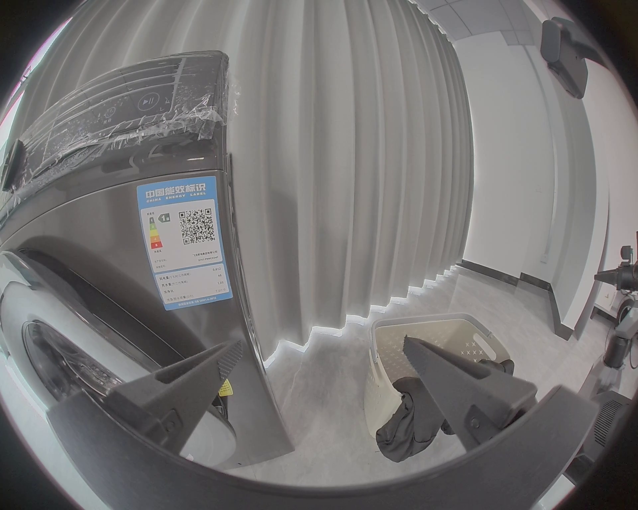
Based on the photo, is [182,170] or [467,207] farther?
[467,207]

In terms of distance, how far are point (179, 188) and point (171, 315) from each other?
0.12m

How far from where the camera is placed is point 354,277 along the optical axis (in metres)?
0.90

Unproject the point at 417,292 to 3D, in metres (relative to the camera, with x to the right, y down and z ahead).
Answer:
(0.792, 0.305, 1.260)

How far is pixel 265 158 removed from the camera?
553 millimetres

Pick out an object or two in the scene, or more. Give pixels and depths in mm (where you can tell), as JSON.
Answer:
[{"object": "basket", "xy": [432, 332], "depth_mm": 488}, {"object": "clothes", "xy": [411, 426]}]

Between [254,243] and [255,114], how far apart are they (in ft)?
1.46

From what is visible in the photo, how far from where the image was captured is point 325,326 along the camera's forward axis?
3.001ft

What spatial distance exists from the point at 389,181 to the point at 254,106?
2.347 feet

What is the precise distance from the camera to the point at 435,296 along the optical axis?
118.7 cm

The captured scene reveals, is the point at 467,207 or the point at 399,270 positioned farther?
the point at 467,207

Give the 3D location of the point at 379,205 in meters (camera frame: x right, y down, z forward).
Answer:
(0.287, -0.233, 0.769)

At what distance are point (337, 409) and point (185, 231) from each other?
28.18 inches

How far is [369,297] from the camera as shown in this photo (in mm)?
926

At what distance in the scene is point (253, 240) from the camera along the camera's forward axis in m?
0.56

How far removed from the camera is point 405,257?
1.06 meters

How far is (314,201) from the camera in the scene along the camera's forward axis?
0.71 m

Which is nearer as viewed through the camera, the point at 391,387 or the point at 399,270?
the point at 391,387
